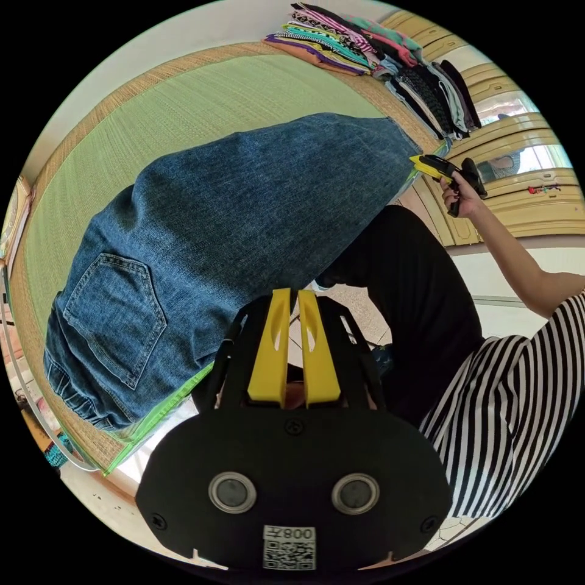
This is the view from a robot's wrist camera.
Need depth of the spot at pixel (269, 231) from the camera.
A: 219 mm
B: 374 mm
A
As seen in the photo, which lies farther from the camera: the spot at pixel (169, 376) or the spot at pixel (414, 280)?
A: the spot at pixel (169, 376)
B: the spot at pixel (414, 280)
B
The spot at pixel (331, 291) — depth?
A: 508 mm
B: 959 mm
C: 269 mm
B
